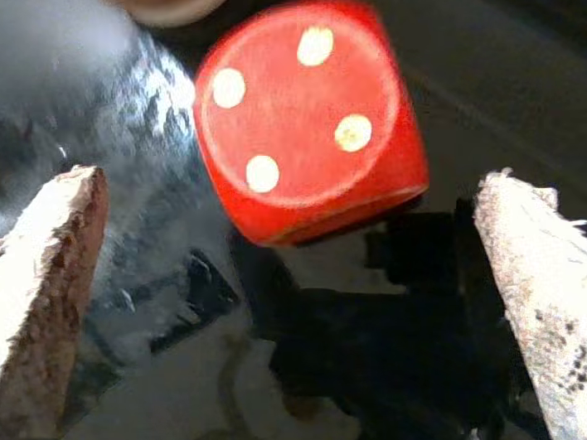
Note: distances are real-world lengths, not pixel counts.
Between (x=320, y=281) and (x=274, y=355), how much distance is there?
2.8 centimetres

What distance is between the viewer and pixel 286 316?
0.554 ft

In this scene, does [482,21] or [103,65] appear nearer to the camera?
[482,21]

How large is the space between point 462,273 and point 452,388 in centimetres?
3.3

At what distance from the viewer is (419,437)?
15.8 cm

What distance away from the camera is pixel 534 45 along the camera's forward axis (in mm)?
164

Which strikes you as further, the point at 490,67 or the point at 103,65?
the point at 103,65

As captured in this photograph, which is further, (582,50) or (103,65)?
(103,65)

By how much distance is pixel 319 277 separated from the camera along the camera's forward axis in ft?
0.553

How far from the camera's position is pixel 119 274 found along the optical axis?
0.600 feet

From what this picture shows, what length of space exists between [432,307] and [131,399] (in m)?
0.103

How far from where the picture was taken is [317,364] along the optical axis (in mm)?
166

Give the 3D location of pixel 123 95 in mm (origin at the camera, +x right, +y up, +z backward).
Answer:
(-62, 45, -187)

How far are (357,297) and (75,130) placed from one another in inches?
4.64

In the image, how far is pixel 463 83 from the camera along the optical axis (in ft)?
0.546

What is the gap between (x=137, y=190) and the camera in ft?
0.602

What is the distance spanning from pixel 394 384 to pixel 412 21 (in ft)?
0.368

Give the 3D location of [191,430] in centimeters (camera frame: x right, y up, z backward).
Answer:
(-3.4, -6.8, -17.0)

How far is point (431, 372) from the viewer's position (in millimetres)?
160

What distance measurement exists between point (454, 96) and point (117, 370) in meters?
0.142

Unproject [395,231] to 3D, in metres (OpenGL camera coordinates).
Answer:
(0.030, -0.004, -0.166)
